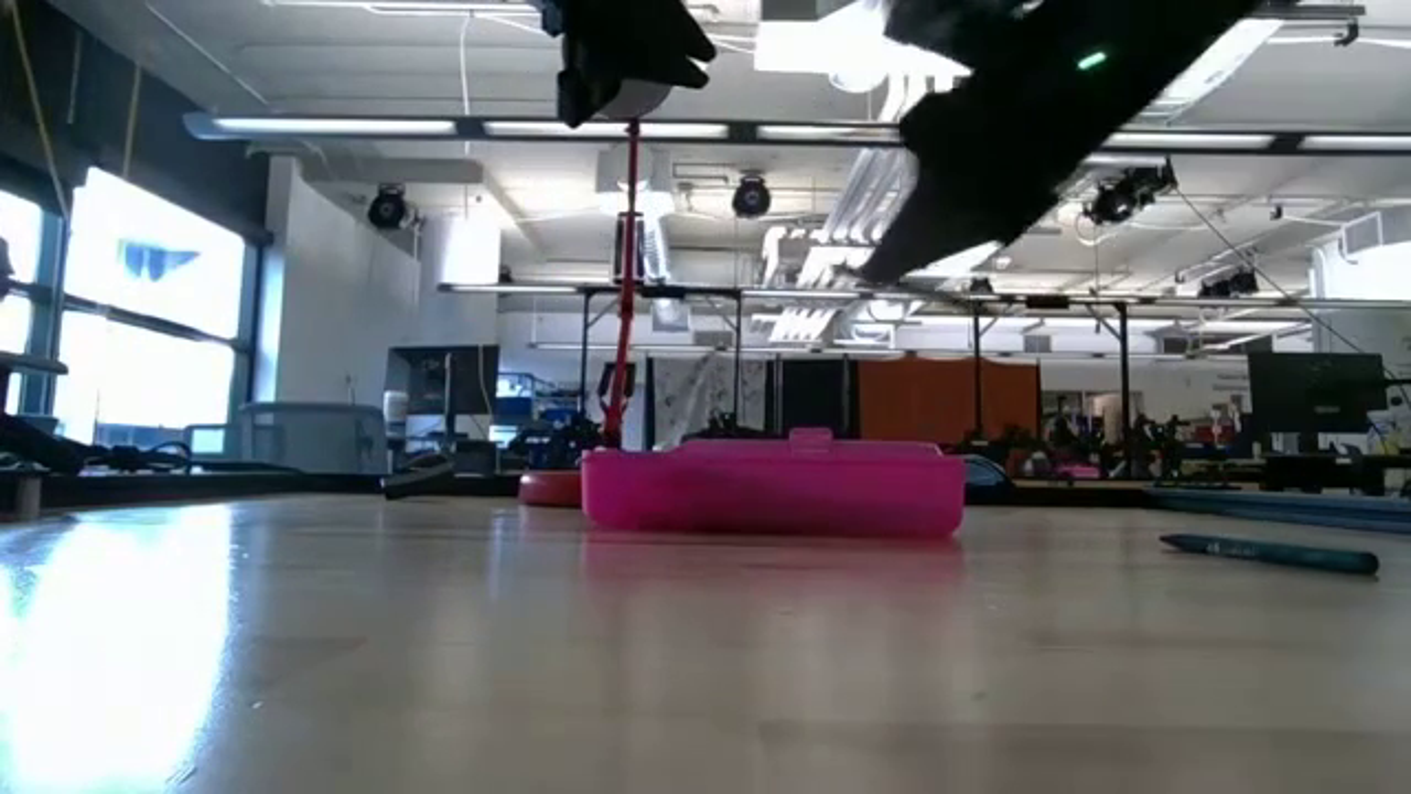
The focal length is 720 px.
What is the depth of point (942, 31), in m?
0.29
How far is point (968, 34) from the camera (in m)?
0.30
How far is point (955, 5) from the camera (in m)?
0.29
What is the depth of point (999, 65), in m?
0.30
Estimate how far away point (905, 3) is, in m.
0.29
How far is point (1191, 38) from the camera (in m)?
0.27
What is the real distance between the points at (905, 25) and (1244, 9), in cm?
12.3
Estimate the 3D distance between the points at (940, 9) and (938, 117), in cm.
6.5
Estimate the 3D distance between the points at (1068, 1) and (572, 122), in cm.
32.1
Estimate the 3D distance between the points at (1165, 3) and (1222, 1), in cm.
1.9
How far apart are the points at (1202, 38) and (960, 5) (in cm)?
9.1
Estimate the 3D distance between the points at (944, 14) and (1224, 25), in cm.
10.2
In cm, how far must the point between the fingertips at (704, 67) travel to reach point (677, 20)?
3.0
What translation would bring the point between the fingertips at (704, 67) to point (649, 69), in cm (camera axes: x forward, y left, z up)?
0.8, 3.4, 0.2
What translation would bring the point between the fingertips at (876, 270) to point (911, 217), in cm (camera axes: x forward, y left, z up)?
-3.2, -0.9, 2.0
